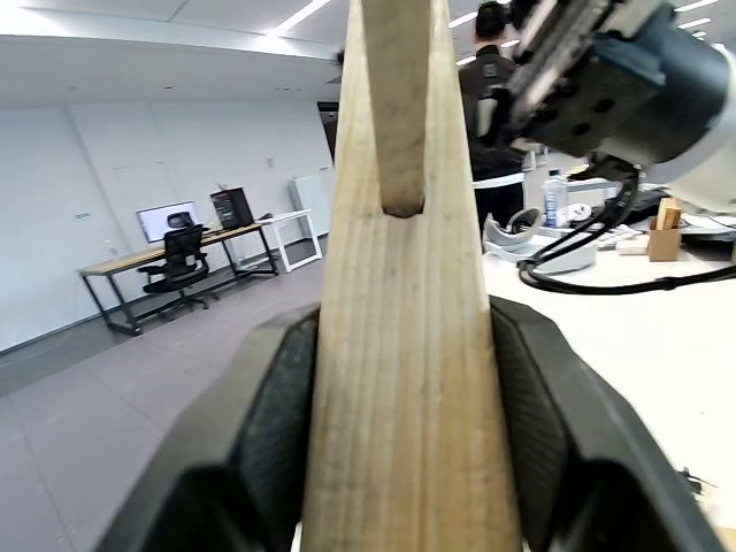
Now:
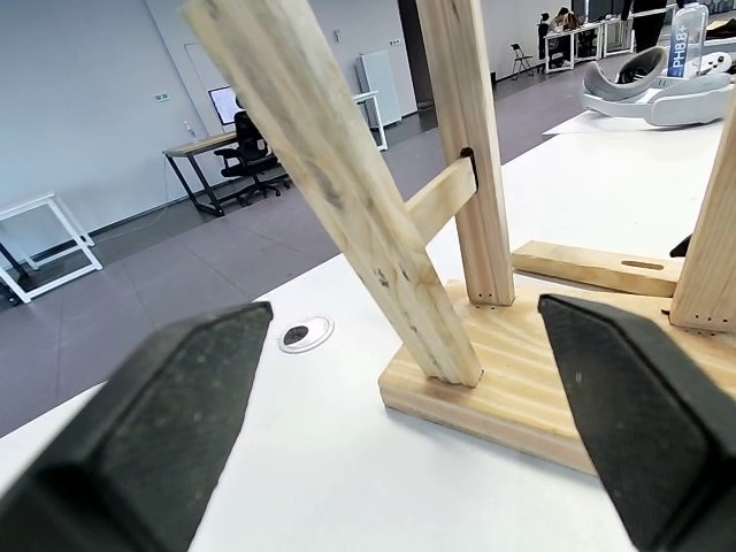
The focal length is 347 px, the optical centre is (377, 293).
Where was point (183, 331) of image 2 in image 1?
on the gripper
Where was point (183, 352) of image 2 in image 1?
on the gripper
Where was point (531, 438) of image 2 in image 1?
out of view
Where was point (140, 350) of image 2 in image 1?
on the gripper
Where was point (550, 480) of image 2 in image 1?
out of view
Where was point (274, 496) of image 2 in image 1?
out of view
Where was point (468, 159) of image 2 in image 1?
moved
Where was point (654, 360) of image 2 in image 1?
on the gripper
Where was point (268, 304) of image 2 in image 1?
moved
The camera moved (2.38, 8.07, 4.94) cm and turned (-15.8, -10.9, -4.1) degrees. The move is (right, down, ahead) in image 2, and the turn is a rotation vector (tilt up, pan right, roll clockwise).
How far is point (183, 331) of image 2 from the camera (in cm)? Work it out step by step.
Match in image 1: it moves with the camera, so can't triangulate
Depth ≈ 6.5 cm
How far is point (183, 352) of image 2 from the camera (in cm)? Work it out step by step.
Match in image 1: it moves with the camera, so can't triangulate
Depth ≈ 6.2 cm
